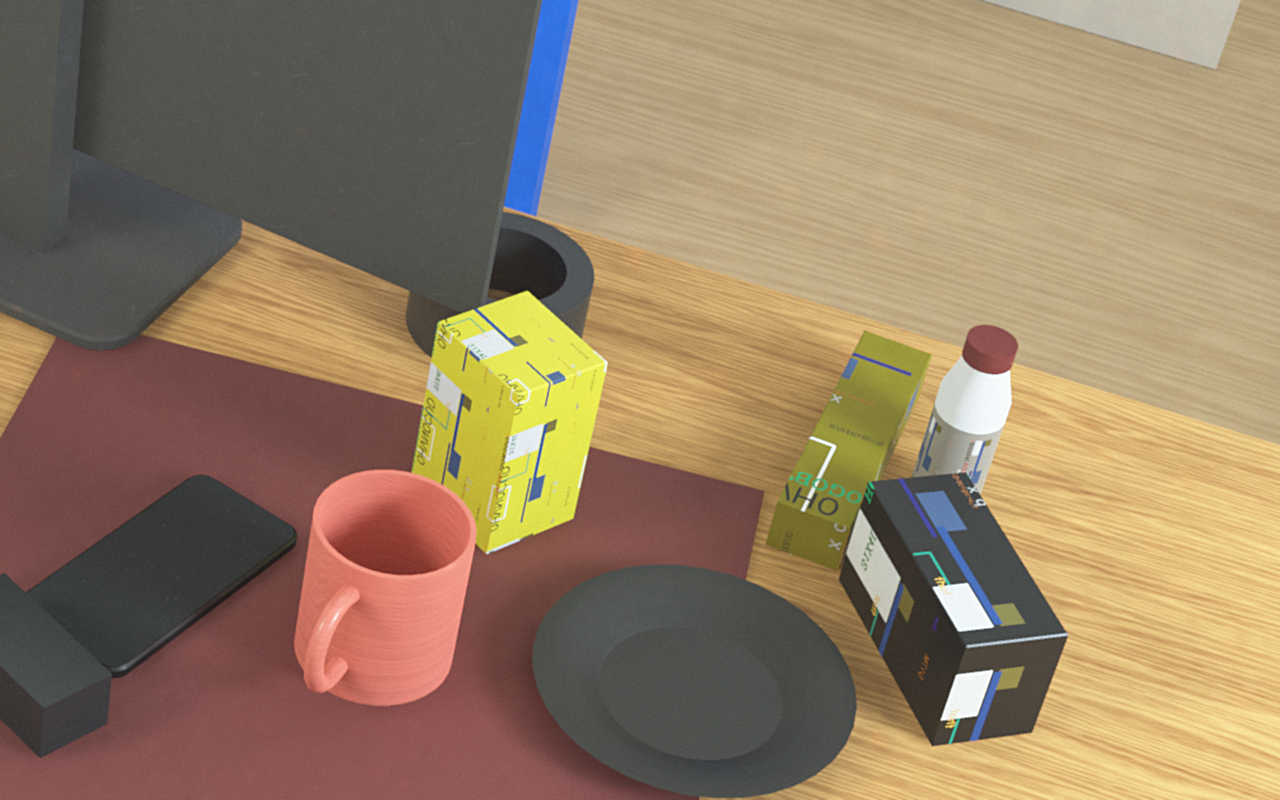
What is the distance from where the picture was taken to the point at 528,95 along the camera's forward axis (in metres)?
3.099

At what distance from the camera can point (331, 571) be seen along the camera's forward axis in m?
1.500

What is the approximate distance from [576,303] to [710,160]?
5.581 feet

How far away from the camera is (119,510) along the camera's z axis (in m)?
1.624

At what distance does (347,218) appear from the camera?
5.569 ft

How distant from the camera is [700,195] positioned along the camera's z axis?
3393 millimetres

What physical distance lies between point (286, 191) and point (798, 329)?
0.358m

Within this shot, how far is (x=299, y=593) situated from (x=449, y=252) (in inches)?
8.66

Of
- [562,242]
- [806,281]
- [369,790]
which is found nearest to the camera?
[369,790]

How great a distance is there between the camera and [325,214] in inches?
67.04

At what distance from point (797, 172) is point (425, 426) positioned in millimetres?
1857

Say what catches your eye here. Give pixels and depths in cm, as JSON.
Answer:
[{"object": "phone", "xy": [162, 571], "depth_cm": 158.0}]

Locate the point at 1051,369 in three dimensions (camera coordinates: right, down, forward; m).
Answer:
(0.455, -0.034, 3.252)

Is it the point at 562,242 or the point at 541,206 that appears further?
the point at 541,206

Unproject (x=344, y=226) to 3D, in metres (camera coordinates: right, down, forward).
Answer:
(-0.171, -0.100, 1.702)

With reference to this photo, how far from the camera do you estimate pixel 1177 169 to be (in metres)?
3.629

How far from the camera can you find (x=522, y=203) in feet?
10.434

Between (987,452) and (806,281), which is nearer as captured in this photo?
(987,452)
